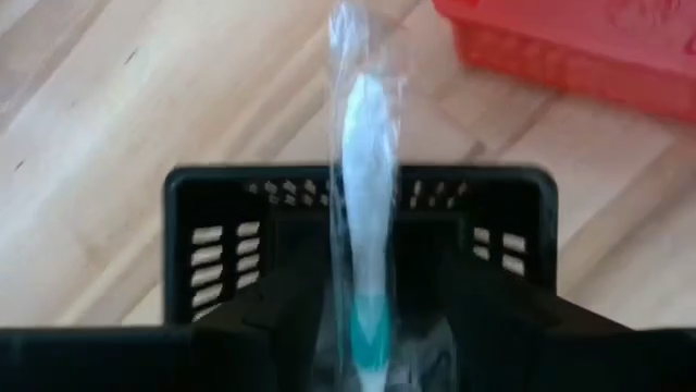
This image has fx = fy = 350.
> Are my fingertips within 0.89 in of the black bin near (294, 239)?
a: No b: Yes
a: No
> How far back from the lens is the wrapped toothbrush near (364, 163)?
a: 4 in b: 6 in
a: 4 in
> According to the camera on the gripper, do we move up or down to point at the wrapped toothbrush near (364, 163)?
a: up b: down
a: up
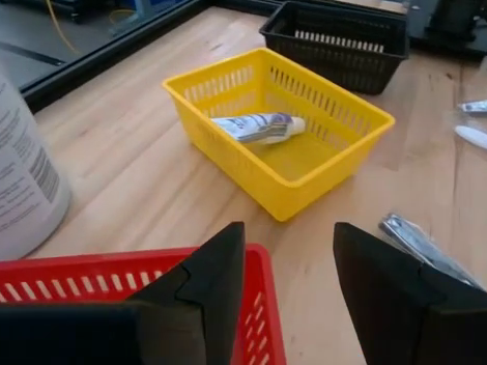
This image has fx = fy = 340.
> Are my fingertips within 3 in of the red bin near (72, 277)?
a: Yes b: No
b: No
